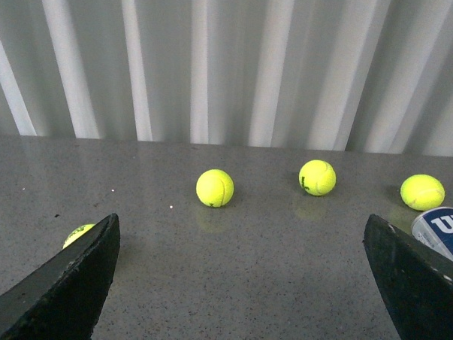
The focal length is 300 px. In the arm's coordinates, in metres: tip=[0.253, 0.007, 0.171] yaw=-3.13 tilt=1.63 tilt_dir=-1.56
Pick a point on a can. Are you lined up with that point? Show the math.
Can: at (432, 227)
Spot straight below the gripper: below the picture
Gap right in the picture ≈ 0.286 m
Gap up in the picture ≈ 0.229 m
Picture right, in the arm's axes = (cos(yaw), sin(yaw)) = (cos(-3.13), sin(-3.13)) = (-1.000, -0.012)
Picture up, in the arm's axes = (-sin(yaw), cos(yaw)) = (0.012, -1.000)
Move = gap right × picture right + gap up × picture up = 0.286 × (-1.000, -0.012) + 0.229 × (0.012, -1.000) = (-0.283, -0.232) m
Goal = tip + move = (0.253, 0.007) + (-0.283, -0.232) = (-0.030, -0.225) m
Length of the move = √((-0.283)² + (-0.232)²) = 0.366 m
Lined up (within 0.02 m)? 0.366 ≥ 0.02, so no
